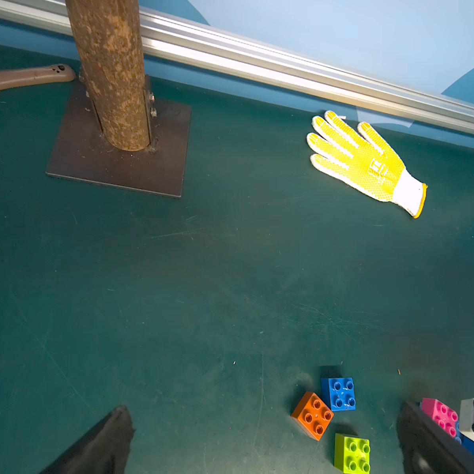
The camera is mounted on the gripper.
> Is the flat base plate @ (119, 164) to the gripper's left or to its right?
left
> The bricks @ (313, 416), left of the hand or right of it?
right
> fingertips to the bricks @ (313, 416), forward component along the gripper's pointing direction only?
about 113 millimetres
